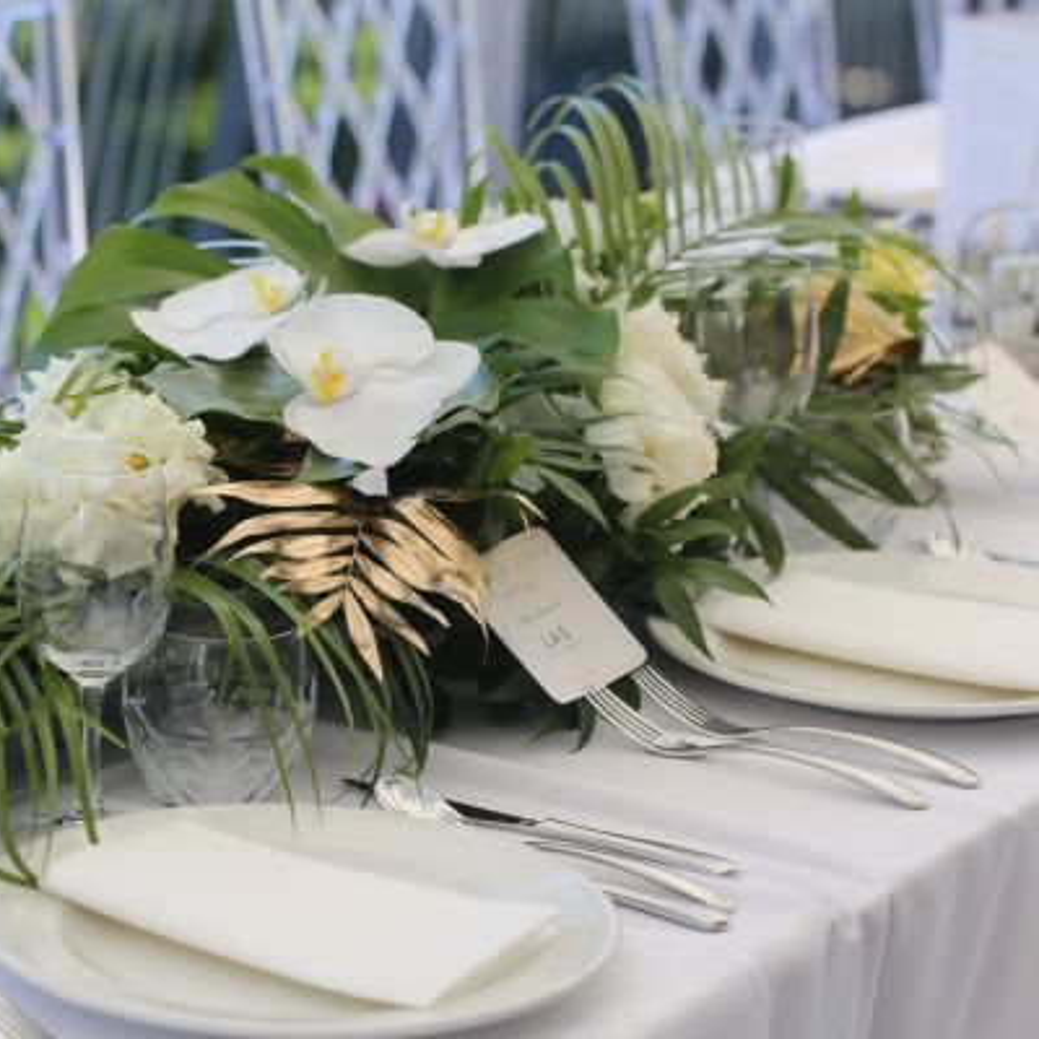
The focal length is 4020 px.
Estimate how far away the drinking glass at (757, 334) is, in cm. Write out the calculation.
Edge pixels: (737, 263), (737, 427)
Real size across the line of sight ≈ 9.0 cm
Size in the image = 427 - 263 = 164 px
Distance = focal length × real size / size in the image = 4020 × 9.0 / 164 = 220.6 cm
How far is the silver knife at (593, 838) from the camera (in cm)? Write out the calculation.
Edge pixels: (453, 808), (737, 867)
Real size across the line of sight ≈ 13.1 cm
Size in the image = √((737 - 453)² + (867 - 808)²) = 290 px
Distance = focal length × real size / size in the image = 4020 × 13.1 / 290 = 181.6 cm
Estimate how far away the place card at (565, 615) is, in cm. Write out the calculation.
Edge pixels: (494, 548), (609, 685)
Real size across the line of sight ≈ 8.8 cm
Size in the image = √((609 - 494)² + (685 - 548)²) = 179 px
Distance = focal length × real size / size in the image = 4020 × 8.8 / 179 = 197.6 cm
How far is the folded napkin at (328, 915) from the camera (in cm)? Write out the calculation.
Edge pixels: (53, 860), (503, 963)
Real size across the line of sight ≈ 19.2 cm
Size in the image = √((503 - 53)² + (963 - 860)²) = 462 px
Distance = focal length × real size / size in the image = 4020 × 19.2 / 462 = 167.1 cm
